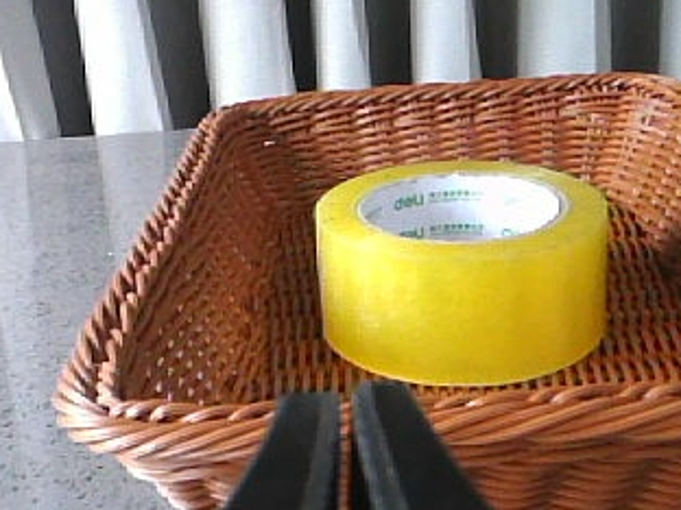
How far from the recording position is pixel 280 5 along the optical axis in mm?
759

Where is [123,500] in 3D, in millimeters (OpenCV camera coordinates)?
(-70, 79, 355)

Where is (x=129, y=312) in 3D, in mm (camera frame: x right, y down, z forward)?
(-65, 18, 332)

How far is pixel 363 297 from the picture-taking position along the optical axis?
15.01 inches

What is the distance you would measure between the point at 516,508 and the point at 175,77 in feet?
1.842

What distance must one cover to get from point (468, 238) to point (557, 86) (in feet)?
0.477

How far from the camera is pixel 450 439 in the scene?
0.859 ft

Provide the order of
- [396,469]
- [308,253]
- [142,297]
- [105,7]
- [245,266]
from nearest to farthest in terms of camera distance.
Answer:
[396,469] → [142,297] → [245,266] → [308,253] → [105,7]

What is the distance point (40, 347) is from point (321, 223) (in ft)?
0.474

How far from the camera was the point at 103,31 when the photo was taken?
75.6cm

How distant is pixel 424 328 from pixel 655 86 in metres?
0.234

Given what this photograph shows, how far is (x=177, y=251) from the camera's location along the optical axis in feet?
1.275

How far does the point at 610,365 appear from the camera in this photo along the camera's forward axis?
38.6 centimetres

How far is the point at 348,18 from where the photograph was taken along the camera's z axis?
0.748 m

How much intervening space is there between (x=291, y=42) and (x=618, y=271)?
0.393 m

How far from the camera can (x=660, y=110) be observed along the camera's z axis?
522 mm

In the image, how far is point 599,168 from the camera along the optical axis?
1.792 feet

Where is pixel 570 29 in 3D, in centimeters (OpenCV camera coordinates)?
(16.2, -15.9, 74.1)

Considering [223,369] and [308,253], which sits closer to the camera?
[223,369]

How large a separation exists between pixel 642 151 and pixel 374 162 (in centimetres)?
13.6

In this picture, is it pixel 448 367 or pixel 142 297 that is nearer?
pixel 142 297

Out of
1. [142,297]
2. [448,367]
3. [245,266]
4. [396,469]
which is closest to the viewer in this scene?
[396,469]

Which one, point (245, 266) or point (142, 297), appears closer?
point (142, 297)
